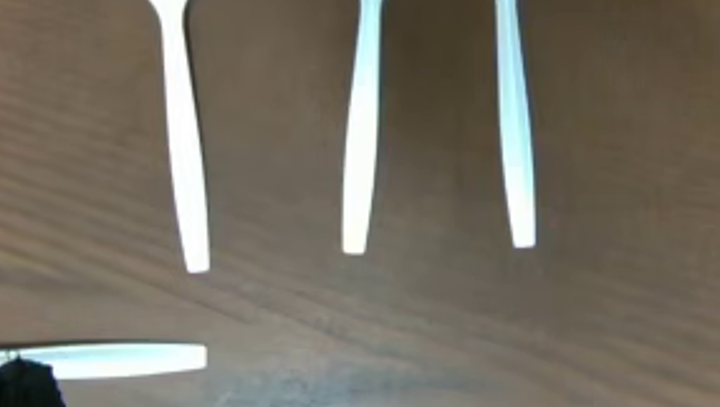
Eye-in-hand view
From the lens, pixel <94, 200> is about 33.0 cm away.
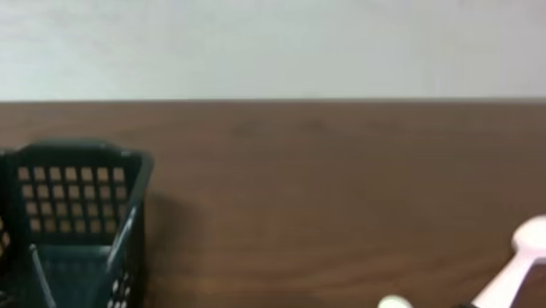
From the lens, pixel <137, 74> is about 59.2 cm away.
